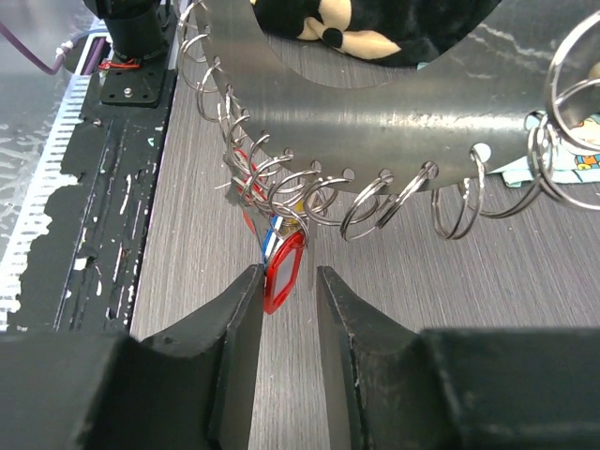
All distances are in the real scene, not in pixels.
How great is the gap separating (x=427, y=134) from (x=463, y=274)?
31.3cm

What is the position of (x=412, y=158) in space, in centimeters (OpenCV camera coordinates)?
(2.7, -1.6, 8.6)

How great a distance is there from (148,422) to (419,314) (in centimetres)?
32.4

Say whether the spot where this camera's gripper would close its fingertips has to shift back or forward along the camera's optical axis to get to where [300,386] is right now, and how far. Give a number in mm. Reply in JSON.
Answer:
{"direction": "forward", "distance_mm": 155}

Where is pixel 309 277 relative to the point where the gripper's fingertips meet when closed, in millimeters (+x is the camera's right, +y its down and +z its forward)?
(16, 27, 201)

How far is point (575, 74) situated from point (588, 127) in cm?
51.0

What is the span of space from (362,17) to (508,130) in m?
0.457

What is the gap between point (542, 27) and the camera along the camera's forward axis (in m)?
0.065

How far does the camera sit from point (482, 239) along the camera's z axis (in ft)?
1.236

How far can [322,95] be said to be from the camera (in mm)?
100

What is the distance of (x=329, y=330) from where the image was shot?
0.112 m

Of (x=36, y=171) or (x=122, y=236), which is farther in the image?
(x=36, y=171)

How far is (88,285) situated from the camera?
1.106ft

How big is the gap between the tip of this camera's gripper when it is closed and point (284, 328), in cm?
19.0

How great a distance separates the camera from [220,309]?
0.095m

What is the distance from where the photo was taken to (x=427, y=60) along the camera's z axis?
0.489 metres

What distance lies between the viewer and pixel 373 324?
85 mm

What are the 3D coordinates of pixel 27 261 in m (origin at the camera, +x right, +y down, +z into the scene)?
(-0.252, 0.030, 0.344)

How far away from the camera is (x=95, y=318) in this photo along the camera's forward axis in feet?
1.062

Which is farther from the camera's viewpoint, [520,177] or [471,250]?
[520,177]

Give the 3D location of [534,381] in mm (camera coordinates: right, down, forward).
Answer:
(21, 13, 32)

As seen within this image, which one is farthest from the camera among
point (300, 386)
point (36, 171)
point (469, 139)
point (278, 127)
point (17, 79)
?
point (17, 79)

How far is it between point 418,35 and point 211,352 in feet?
1.675

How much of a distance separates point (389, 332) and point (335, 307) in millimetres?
22

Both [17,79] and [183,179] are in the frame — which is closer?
[183,179]

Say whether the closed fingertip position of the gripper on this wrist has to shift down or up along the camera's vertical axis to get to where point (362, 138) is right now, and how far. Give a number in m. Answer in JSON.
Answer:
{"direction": "up", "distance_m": 0.041}

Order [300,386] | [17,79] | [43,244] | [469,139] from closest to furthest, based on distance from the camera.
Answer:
[469,139] → [300,386] → [43,244] → [17,79]
